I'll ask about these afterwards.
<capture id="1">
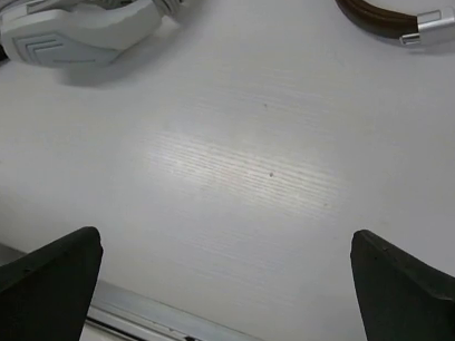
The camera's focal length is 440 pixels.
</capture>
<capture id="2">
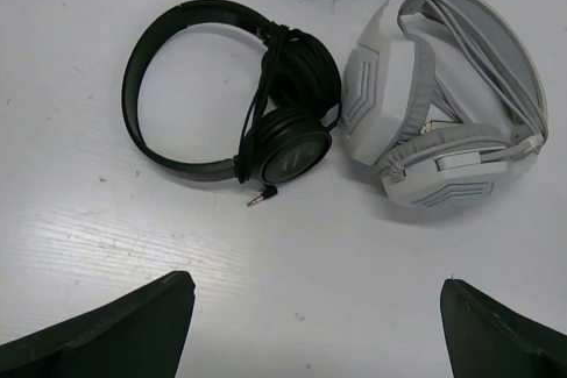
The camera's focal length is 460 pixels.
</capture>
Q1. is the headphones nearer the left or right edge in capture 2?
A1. Right

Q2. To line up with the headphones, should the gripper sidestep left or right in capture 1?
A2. Left

